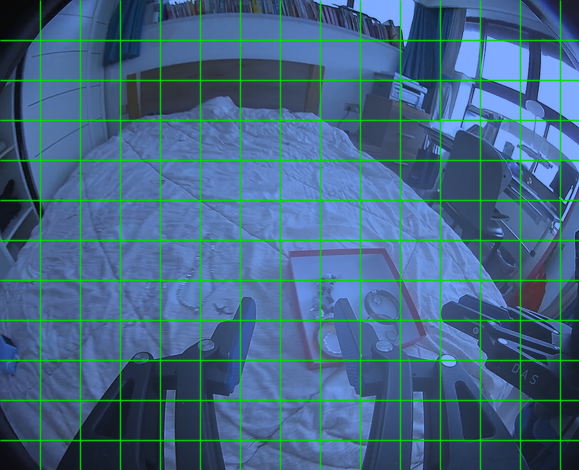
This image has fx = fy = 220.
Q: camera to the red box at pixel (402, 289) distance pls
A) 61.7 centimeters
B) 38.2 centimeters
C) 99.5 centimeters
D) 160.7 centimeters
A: B
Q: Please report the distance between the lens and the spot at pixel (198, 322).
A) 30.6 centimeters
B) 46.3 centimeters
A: A
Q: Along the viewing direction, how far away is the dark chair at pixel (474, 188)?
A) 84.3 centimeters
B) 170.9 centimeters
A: A
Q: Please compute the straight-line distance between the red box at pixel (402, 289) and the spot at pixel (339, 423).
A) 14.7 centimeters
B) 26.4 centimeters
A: B
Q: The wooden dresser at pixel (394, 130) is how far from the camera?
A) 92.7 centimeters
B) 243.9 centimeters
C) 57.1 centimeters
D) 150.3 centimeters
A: D
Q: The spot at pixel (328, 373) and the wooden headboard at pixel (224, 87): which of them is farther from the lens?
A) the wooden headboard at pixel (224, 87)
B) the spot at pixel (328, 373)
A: A
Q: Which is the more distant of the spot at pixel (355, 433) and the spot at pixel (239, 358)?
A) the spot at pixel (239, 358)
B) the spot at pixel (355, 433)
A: B
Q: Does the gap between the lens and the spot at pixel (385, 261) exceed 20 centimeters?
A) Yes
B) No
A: A
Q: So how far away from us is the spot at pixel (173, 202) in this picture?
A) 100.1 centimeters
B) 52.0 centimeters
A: B
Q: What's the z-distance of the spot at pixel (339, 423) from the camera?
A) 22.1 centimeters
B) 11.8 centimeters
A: A
